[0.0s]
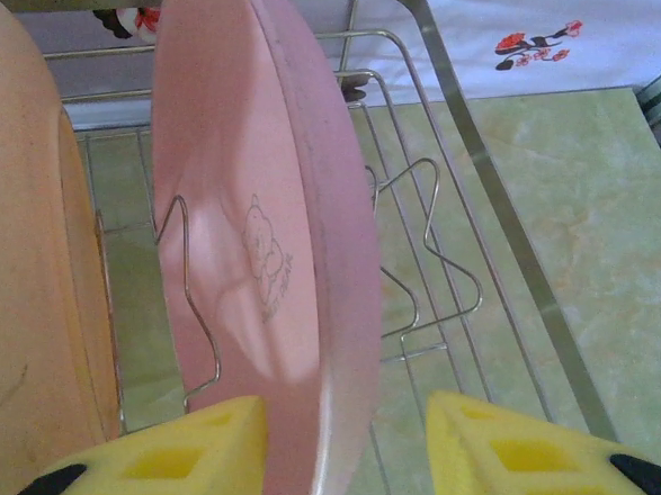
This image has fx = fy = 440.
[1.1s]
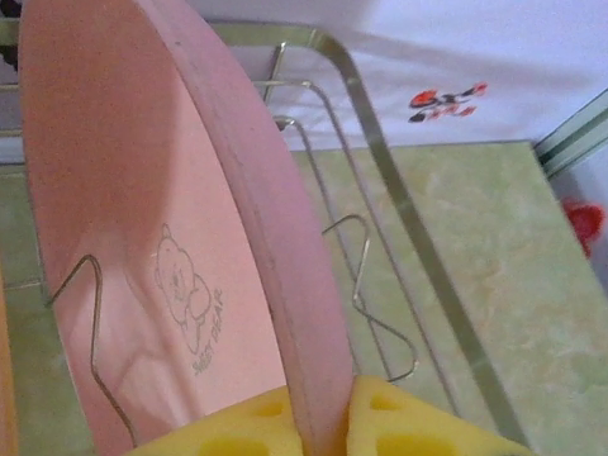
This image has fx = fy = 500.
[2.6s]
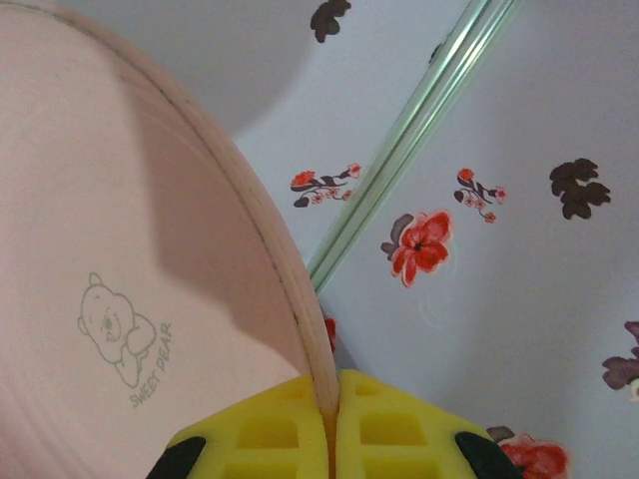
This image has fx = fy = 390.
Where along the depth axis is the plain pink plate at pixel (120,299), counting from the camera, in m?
The camera depth at the plain pink plate at pixel (120,299) is 0.134 m.
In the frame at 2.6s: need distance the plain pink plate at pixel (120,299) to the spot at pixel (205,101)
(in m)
Between the plain pink plate at pixel (120,299) and the spot at pixel (205,101), the distance is 0.247 m.
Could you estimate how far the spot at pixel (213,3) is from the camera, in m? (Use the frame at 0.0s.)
The photo places the spot at pixel (213,3) at a depth of 0.143 m.
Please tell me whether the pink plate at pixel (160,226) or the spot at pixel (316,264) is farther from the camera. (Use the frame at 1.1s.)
Between the pink plate at pixel (160,226) and the spot at pixel (316,264), the more distant from the lens is the pink plate at pixel (160,226).
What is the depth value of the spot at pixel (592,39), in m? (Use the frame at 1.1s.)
Along the camera's viewing axis, the spot at pixel (592,39) is 0.339 m out.
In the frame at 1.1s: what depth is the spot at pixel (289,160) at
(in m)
The range from the camera to the spot at pixel (289,160) is 0.079 m.
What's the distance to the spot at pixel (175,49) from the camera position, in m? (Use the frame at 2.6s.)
The spot at pixel (175,49) appears at a camera distance of 0.291 m.
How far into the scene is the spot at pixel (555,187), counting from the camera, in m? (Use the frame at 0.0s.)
Relative to the camera, the spot at pixel (555,187) sits at a depth of 0.341 m.
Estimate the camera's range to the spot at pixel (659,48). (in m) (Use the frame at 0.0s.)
In camera coordinates, the spot at pixel (659,48) has a depth of 0.346 m.
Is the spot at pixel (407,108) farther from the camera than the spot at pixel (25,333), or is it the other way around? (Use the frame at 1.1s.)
Of the spot at pixel (407,108) and the spot at pixel (25,333), the one with the larger depth is the spot at pixel (407,108).
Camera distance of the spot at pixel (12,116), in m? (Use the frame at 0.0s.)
From where the picture was taken, the spot at pixel (12,116) is about 0.095 m away.
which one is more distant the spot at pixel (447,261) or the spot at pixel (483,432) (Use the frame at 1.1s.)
For the spot at pixel (447,261) versus the spot at pixel (483,432), the deeper object is the spot at pixel (447,261).
